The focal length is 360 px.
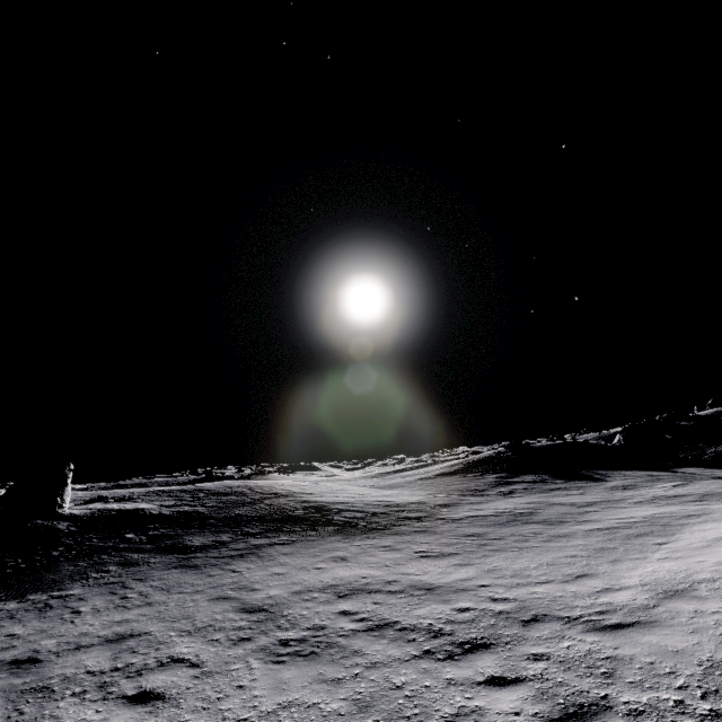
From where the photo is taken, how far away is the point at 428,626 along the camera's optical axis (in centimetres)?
729

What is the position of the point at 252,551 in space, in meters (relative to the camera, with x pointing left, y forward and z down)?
(4.40, 14.60, 7.69)

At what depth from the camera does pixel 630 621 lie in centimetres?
622

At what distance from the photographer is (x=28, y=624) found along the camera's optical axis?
31.9 feet

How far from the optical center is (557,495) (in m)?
20.0

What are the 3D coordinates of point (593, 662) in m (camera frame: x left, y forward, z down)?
(-3.43, 5.31, 4.44)

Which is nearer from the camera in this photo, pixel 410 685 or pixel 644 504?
pixel 410 685

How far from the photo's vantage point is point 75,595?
1155 centimetres

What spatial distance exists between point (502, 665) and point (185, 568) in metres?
11.9

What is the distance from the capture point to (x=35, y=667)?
7.39 meters

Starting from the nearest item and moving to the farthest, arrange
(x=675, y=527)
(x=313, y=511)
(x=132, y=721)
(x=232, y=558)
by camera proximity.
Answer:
(x=132, y=721) < (x=675, y=527) < (x=232, y=558) < (x=313, y=511)

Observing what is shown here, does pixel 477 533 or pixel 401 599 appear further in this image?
pixel 477 533

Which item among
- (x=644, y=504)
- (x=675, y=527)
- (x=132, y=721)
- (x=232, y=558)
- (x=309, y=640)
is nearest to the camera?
(x=132, y=721)

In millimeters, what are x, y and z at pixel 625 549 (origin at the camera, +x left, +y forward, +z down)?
(-7351, 10031, 5251)

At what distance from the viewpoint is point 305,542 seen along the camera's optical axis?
15.3 meters

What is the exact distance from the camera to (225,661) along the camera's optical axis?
271 inches

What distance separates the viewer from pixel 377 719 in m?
4.86

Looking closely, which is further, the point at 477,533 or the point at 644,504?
the point at 644,504

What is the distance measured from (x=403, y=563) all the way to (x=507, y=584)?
3592 millimetres

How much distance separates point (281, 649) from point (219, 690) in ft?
4.61

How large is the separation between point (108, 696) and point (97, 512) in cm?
1856

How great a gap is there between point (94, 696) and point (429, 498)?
19071 millimetres

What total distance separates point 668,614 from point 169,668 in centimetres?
901
